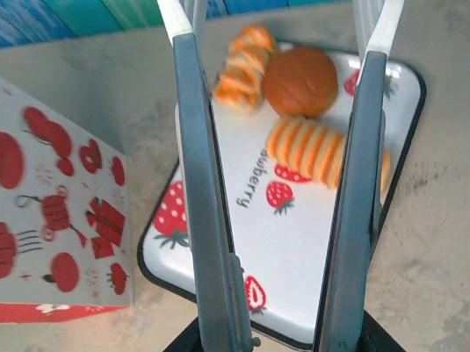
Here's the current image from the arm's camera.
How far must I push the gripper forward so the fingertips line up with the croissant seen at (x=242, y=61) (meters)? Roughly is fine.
0.39 m

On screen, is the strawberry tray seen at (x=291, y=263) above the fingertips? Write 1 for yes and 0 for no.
1

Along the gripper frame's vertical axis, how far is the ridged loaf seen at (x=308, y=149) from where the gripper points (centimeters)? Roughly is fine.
5 cm down

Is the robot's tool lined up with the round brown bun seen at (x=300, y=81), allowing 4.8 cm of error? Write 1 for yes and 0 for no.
1

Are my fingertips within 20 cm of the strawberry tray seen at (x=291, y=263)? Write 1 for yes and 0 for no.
0

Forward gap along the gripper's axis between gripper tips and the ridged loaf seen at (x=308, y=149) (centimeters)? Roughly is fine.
30 cm

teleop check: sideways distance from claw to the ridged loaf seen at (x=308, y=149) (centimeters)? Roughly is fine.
3 cm to the right

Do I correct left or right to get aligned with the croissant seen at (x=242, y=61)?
Left

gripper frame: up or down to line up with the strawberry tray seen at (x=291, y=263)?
Down

